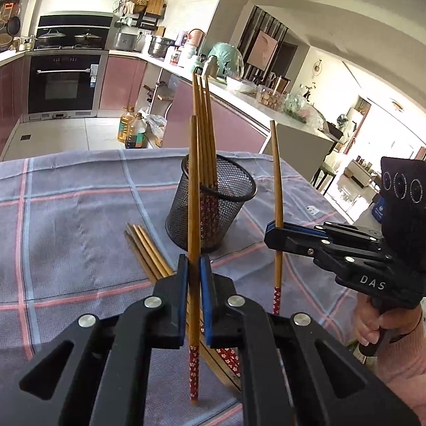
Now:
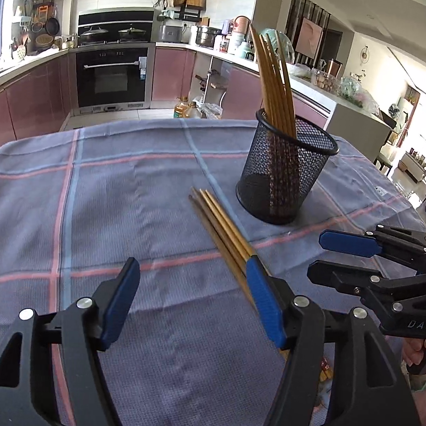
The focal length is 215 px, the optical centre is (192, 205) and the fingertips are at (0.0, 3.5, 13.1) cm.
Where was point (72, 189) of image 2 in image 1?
[25, 224]
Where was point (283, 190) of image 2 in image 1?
[205, 227]
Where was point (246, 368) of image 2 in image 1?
[179, 368]
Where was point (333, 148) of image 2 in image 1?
[250, 193]
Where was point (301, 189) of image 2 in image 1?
[221, 226]
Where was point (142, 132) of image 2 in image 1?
[84, 166]
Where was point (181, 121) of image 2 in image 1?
[119, 151]
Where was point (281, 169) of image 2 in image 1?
[202, 212]
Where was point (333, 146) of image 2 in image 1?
[251, 189]
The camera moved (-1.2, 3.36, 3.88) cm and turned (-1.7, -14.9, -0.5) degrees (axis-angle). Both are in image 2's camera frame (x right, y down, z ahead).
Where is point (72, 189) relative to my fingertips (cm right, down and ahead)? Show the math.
In image 1: (25, 224)
Lens distortion: too large to triangulate
Depth ≈ 20.9 cm
Right of the camera ≈ -13.3 cm
Down from the camera ≈ -1.8 cm
From the fingertips = (right, down, depth) - fingertips = (-13.3, -1.8, 20.9) - (0.0, 3.5, 13.1) = (-13.3, -5.3, 7.8) cm
If I closed now, would that point be between the fingertips? no
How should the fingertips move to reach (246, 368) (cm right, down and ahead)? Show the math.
In image 1: (179, 368)
Lens distortion: too large to triangulate
Depth ≈ 11.4 cm
Right of the camera ≈ 3.8 cm
Down from the camera ≈ 11.4 cm
From the fingertips = (right, down, depth) - fingertips = (3.8, 11.4, 11.4) - (0.0, 3.5, 13.1) = (3.8, 7.9, -1.7) cm
If I closed now, would that point be between the fingertips? no
